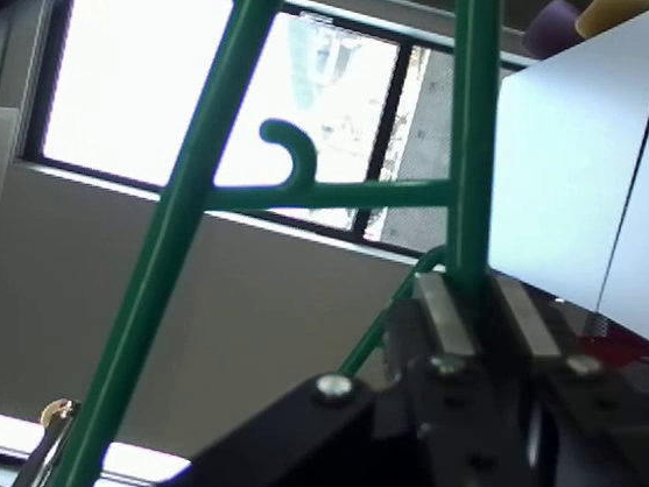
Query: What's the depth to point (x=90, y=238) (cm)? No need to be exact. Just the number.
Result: 366
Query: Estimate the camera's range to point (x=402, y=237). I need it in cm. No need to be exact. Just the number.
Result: 391
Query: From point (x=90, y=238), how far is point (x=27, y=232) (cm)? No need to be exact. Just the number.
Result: 29
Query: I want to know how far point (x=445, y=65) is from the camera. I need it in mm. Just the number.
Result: 3914
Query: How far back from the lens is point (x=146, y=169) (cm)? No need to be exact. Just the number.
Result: 385
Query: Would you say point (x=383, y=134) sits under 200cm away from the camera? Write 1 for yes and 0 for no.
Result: 0
